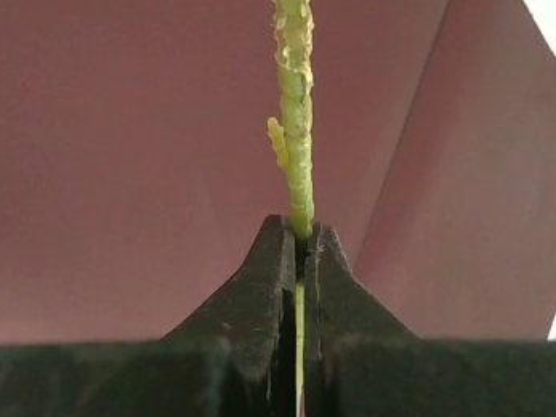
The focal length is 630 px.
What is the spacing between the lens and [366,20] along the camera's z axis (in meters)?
0.314

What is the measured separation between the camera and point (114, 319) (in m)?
0.252

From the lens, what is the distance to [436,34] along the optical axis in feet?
1.164

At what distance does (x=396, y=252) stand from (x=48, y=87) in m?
0.221

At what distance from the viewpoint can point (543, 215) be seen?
48.3cm

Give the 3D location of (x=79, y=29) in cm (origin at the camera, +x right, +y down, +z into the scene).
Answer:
(-7.1, -6.4, 22.0)

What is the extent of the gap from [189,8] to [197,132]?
50mm

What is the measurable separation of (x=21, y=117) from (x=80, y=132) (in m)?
0.022

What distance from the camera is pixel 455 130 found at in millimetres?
384

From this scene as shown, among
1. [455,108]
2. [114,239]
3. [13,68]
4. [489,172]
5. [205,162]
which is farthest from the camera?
[489,172]

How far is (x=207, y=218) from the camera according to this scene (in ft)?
0.894

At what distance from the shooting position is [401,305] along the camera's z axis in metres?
0.377

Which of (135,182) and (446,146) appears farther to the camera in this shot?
(446,146)

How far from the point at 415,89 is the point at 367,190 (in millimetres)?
66

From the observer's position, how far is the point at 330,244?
126mm

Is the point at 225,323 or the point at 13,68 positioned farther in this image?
the point at 13,68

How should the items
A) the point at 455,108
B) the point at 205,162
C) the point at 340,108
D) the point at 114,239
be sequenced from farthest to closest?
the point at 455,108 → the point at 340,108 → the point at 205,162 → the point at 114,239

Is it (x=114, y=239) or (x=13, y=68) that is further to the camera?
(x=114, y=239)

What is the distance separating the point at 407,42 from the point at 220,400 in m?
0.328

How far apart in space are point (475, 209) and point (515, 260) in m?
0.075

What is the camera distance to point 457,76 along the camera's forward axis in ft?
1.231

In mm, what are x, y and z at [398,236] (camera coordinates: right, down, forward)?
(70, 16, 364)

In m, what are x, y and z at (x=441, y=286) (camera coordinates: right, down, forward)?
(0.104, 0.049, 0.403)
